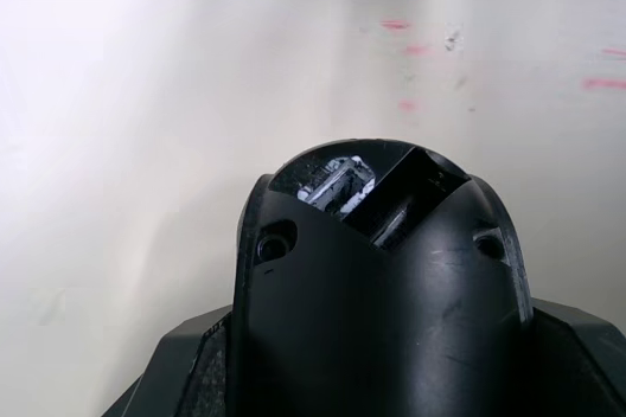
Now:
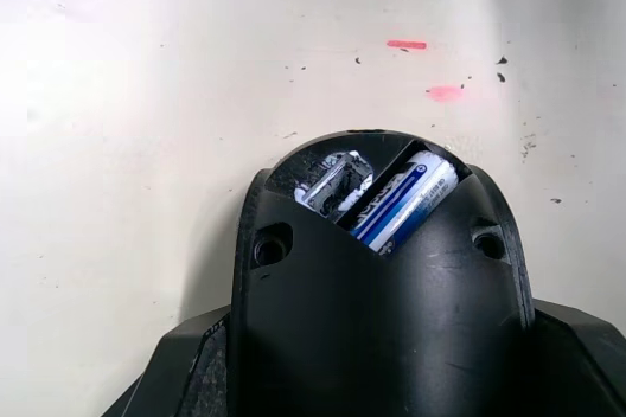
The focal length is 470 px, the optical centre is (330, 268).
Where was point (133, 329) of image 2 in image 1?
[205, 144]
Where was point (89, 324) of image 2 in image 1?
[181, 140]
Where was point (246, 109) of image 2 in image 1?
[284, 45]
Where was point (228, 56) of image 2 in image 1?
[277, 17]
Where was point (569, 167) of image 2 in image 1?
[473, 90]
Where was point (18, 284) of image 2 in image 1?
[142, 118]
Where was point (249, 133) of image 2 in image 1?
[284, 57]
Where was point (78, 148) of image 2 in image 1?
[184, 56]
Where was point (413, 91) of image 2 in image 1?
[385, 44]
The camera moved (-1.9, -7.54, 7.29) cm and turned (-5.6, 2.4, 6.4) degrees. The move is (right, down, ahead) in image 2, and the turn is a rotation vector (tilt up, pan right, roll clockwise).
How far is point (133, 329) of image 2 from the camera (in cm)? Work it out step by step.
Match in image 1: (205, 144)
Lens distortion: small
Corrected for the turn = (205, 144) rotated by (5.6, -2.4, -6.4) degrees = (163, 108)
Disparity in y = 108 - 329 = -221 px
Pixels from centre = 108 - 268 = -160 px
Depth = (focal length × move down - pixels from centre × move ahead) / disparity = (470 × (-7.54) - (-160) × 7.29) / (-221) = (-3543.8 - (-1166.4)) / (-221) = -2377.4 / (-221) = 10.8 cm
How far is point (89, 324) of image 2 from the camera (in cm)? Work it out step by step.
Match in image 1: (181, 140)
Lens distortion: small
Corrected for the turn = (181, 140) rotated by (5.6, -2.4, -6.4) degrees = (137, 106)
Disparity in y = 106 - 324 = -218 px
Pixels from centre = 106 - 268 = -162 px
Depth = (focal length × move down - pixels from centre × move ahead) / disparity = (470 × (-7.54) - (-162) × 7.29) / (-218) = (-3543.8 - (-1180.98)) / (-218) = -2362.82 / (-218) = 10.8 cm
